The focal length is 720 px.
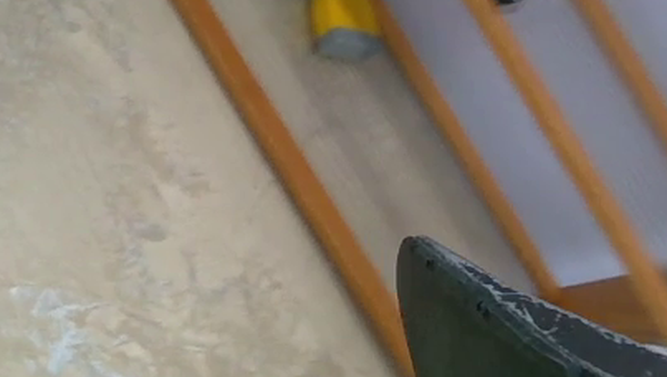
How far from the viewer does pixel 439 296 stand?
0.414 feet

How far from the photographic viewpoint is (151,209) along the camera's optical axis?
371 millimetres

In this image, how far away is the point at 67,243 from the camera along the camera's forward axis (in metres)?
0.331

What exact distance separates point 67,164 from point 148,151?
0.050 meters

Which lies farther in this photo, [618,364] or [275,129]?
[275,129]

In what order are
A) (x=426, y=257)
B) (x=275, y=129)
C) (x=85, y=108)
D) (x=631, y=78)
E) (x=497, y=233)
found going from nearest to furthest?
(x=426, y=257) → (x=85, y=108) → (x=275, y=129) → (x=631, y=78) → (x=497, y=233)

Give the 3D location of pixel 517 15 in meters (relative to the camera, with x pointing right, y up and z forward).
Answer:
(0.120, 0.116, 0.493)

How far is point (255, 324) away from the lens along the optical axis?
0.400m

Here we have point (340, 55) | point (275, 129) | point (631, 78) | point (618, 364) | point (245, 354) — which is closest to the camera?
point (618, 364)

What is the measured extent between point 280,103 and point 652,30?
0.235m

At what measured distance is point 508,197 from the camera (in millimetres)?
577

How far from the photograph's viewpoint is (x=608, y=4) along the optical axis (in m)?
0.474

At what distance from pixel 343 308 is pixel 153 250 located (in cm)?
13.7

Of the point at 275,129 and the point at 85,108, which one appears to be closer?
the point at 85,108

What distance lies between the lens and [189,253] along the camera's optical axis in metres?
0.381

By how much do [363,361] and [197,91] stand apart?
7.57 inches

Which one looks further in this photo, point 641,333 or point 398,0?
point 398,0

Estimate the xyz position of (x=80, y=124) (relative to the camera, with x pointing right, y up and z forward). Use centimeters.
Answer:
(-13.1, 3.3, 35.3)

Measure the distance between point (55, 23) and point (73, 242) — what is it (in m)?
0.118

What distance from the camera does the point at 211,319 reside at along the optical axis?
380 mm

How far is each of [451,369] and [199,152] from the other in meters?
0.303

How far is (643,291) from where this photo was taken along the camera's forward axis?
1.310 feet

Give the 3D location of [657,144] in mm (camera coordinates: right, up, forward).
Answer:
(203, 29, 489)
